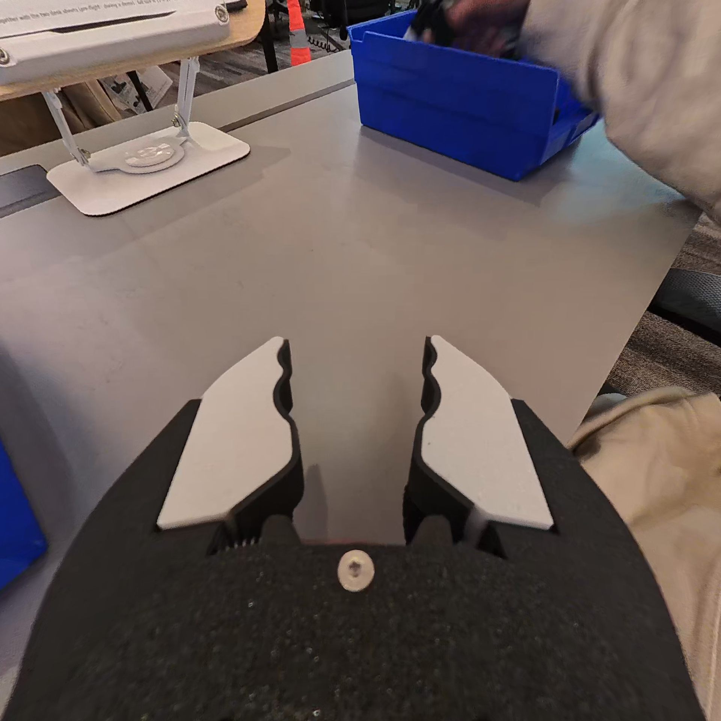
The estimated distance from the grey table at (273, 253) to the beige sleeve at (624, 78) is 36.2 centimetres.
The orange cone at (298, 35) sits 140.8 centimetres from the camera.
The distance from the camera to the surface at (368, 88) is 41.6 centimetres.
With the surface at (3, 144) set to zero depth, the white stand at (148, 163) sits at -74.4 centimetres.
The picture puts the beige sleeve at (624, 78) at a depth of 27.6 centimetres.
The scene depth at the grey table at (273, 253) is 29.9 centimetres.
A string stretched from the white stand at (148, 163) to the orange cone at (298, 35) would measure 162.3 centimetres.
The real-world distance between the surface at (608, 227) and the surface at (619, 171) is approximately 12.8 centimetres.
